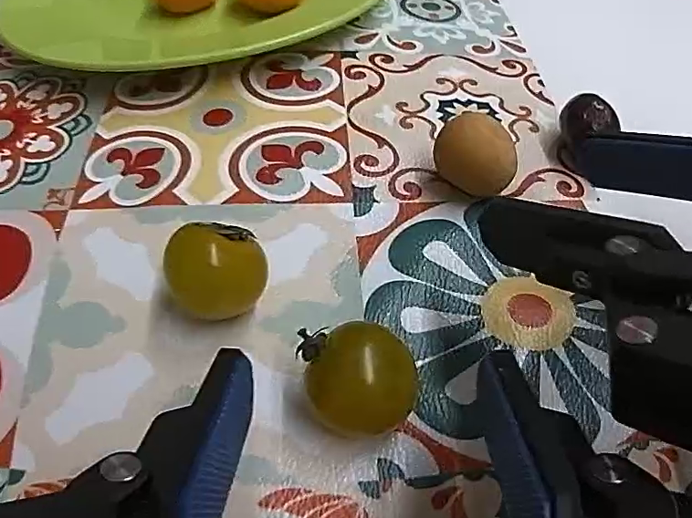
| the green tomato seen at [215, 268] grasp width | 2.8 centimeters |
